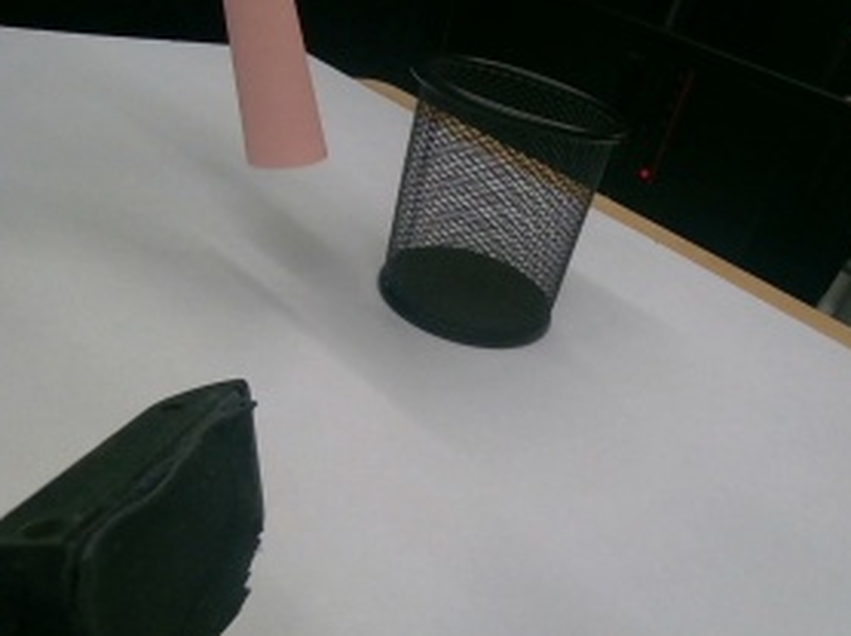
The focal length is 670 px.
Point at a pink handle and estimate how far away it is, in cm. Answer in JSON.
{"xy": [270, 56], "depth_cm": 22.2}
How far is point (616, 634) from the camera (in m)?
0.184
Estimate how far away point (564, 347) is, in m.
0.309
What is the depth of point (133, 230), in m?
0.284
